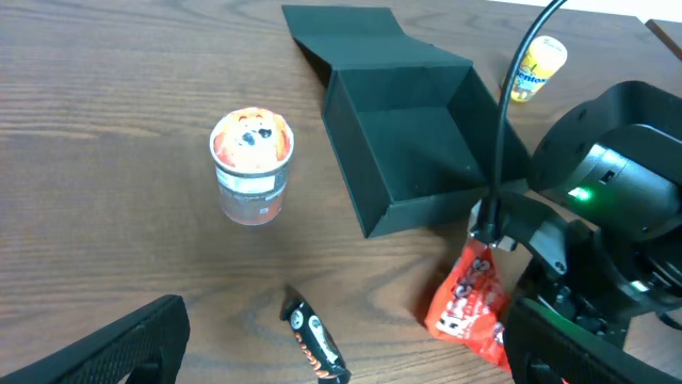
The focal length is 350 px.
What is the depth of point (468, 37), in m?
0.64
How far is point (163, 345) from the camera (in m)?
0.08
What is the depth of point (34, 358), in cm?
26.5
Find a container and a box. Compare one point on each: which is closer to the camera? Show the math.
Container: pixel (252, 134), depth ≈ 30.0 cm
Box: pixel (410, 112), depth ≈ 49.5 cm
Depths: 30.0 < 49.5
Closer: container
